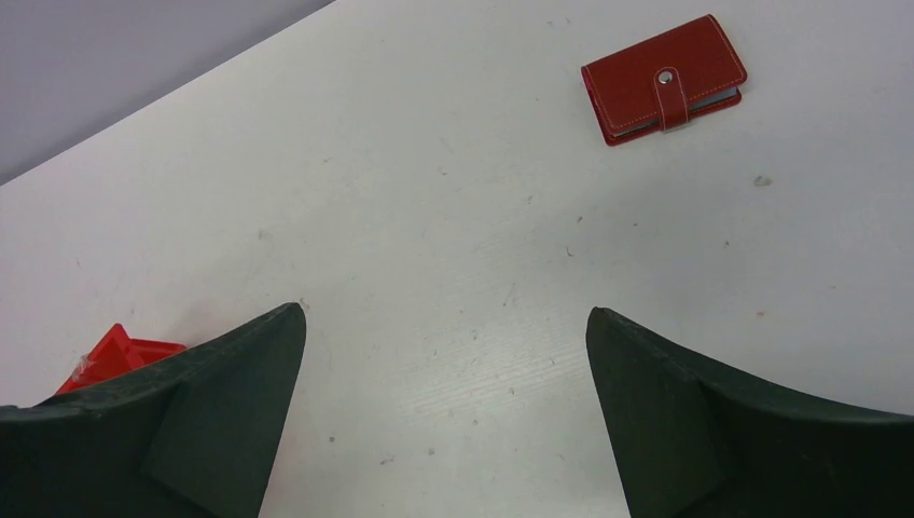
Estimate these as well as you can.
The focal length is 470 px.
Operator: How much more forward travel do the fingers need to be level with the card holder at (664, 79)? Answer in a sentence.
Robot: The along-axis distance from the fingertips to the card holder at (664, 79) works out to 10.0 inches.
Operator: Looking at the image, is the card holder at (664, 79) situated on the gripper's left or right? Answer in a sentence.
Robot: The card holder at (664, 79) is positioned to the gripper's right.
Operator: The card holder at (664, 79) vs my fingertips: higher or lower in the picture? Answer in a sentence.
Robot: The card holder at (664, 79) is higher in the picture.
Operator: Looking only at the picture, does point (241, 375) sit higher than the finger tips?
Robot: No.
